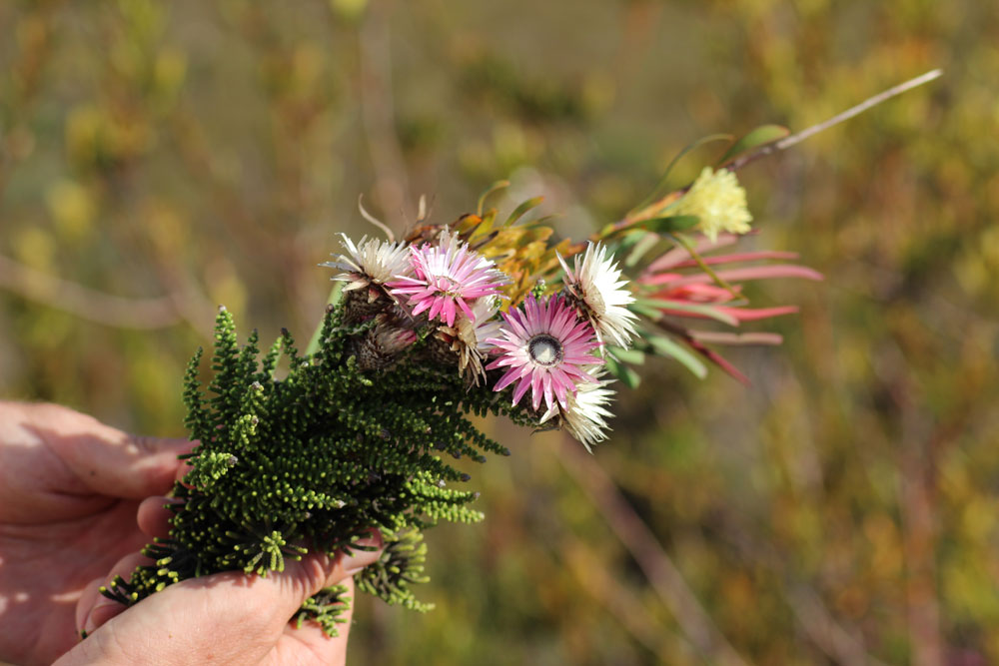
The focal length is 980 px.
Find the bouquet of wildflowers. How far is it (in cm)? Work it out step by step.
Pixel: (447, 372)
Edge pixels: (111, 588), (788, 139)
Apparent size = √((788 - 111)² + (588 - 139)²) = 812 px
Physical size ≈ 29.8 cm
Depth = focal length × physical size / apparent size = 980 × 29.8 / 812 = 36.0 cm
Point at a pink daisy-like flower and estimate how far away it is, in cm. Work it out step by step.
Pixel: (448, 279)
Edge pixels: (388, 286), (505, 276)
Apparent size = √((505 - 388)² + (286 - 276)²) = 117 px
Physical size ≈ 4.0 cm
Depth = focal length × physical size / apparent size = 980 × 4.0 / 117 = 33.5 cm
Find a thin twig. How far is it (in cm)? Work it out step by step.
Pixel: (834, 119)
Edge pixels: (728, 167), (942, 71)
Apparent size = √((942 - 728)² + (167 - 71)²) = 235 px
Physical size ≈ 8.7 cm
Depth = focal length × physical size / apparent size = 980 × 8.7 / 235 = 36.3 cm
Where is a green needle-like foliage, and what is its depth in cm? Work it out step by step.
Pixel: (320, 463)
Edge pixels: (104, 592), (505, 397)
Apparent size = √((505 - 104)² + (592 - 397)²) = 446 px
Physical size ≈ 16.4 cm
Depth = focal length × physical size / apparent size = 980 × 16.4 / 446 = 36.0 cm
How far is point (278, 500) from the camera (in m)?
0.354
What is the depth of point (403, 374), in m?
0.349
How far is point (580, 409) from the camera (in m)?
0.338
